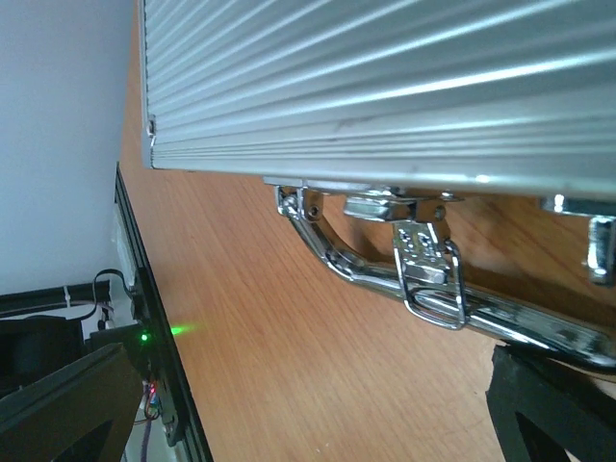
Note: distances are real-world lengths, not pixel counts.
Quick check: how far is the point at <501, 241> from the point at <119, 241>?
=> Roughly 59.8 cm.
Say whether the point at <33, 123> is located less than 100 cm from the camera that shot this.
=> Yep.
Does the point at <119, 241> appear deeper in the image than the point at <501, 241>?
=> Yep.
